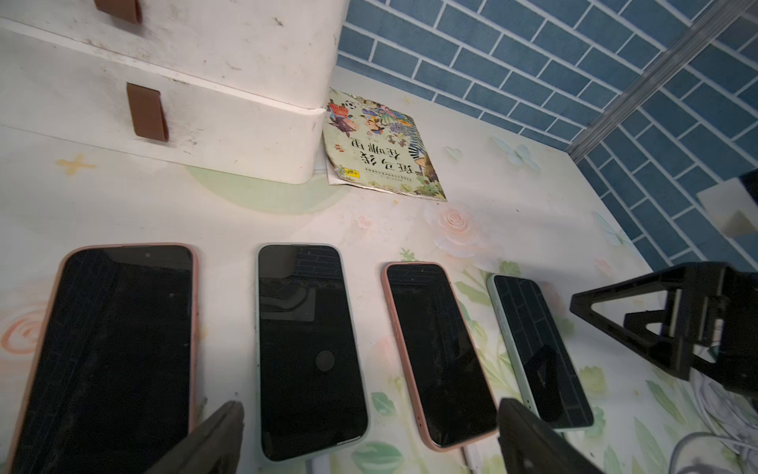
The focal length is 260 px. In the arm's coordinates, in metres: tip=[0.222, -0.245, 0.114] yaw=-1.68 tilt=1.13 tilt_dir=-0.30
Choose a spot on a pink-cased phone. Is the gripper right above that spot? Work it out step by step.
Pink-cased phone: pixel (430, 443)
Spot straight below the gripper: (313, 426)
Gap right in the picture: about 0.085 m
Gap up in the picture: about -0.008 m
Picture right, in the arm's axes = (cos(yaw), sin(yaw)) = (cos(-1.68), sin(-1.68)) = (-0.109, -0.994)
Picture up, in the arm's axes = (-sin(yaw), cos(yaw)) = (0.994, -0.109)
Move = gap right * picture right + gap up * picture up = 0.085 * (-0.109, -0.994) + (-0.008) * (0.994, -0.109) = (-0.017, -0.084) m
Goal = tip + move = (0.222, -0.245) + (-0.017, -0.084) = (0.205, -0.329) m
Distance to move = sqrt((-0.017)^2 + (-0.084)^2) = 0.086 m
Lined up (within 0.02 m)? 0.086 >= 0.02, so no
